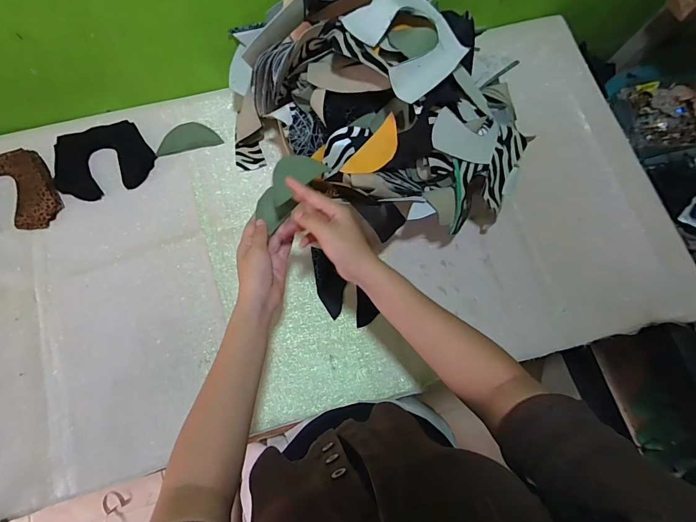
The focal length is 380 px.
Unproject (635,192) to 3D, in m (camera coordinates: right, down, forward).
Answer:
(0.479, -0.115, 0.686)

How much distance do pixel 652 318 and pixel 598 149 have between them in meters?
0.295

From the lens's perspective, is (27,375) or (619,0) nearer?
(27,375)

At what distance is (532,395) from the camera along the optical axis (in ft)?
1.209

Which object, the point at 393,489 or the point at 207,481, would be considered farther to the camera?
the point at 207,481

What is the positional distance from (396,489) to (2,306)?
0.633 m

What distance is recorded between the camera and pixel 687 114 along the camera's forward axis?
2.710 ft

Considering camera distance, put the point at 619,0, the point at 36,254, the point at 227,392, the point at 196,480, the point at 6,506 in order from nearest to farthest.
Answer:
the point at 196,480
the point at 227,392
the point at 6,506
the point at 36,254
the point at 619,0

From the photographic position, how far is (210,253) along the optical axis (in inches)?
23.67

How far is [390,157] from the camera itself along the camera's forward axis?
53.9 centimetres

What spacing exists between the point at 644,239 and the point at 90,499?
4.989ft

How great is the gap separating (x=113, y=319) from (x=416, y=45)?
58.4cm

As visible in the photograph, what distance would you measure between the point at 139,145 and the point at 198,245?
209mm

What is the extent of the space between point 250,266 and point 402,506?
0.281m

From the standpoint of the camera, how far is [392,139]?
53.4cm

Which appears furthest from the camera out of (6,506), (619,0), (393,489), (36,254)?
(619,0)

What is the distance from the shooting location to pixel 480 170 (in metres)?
0.560

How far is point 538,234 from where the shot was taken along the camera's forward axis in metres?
0.675

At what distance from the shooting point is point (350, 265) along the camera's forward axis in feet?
1.375

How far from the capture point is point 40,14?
0.457 m

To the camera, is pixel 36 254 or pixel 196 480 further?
pixel 36 254

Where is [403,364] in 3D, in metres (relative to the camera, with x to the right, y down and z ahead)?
(0.083, 0.161, 0.600)

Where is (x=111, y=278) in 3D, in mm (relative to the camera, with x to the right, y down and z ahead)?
(-383, 29, 574)
